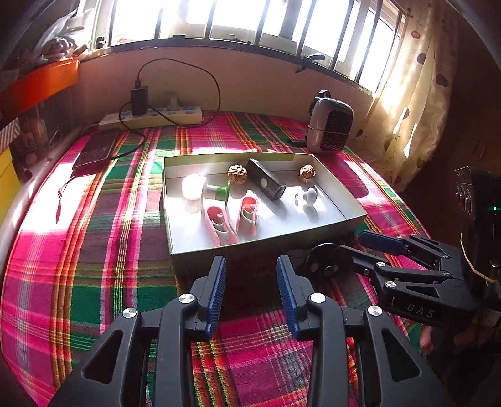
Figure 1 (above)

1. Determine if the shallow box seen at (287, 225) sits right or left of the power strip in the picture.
Right
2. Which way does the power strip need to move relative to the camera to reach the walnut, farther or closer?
Closer
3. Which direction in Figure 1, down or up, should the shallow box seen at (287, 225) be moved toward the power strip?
Up
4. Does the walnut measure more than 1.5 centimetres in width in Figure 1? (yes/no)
Yes
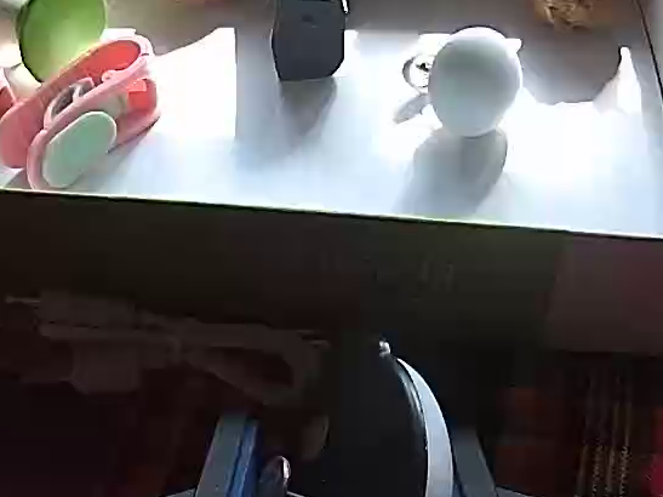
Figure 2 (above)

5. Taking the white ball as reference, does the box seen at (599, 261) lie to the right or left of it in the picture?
Right
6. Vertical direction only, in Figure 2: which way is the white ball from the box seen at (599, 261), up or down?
Up
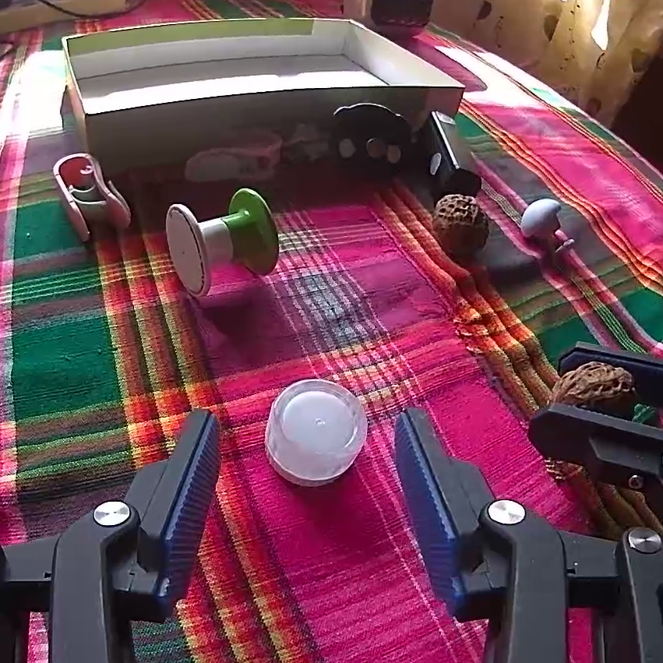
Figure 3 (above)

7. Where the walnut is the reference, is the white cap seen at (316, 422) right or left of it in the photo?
Left
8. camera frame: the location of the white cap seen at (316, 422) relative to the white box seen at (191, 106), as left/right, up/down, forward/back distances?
Right: 5.7 centimetres, down: 12.5 centimetres, back: 8.2 centimetres
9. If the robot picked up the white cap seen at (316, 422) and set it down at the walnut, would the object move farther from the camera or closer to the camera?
Farther
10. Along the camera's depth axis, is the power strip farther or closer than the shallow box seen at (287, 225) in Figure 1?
Farther
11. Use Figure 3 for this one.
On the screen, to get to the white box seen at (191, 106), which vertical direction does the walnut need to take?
Up
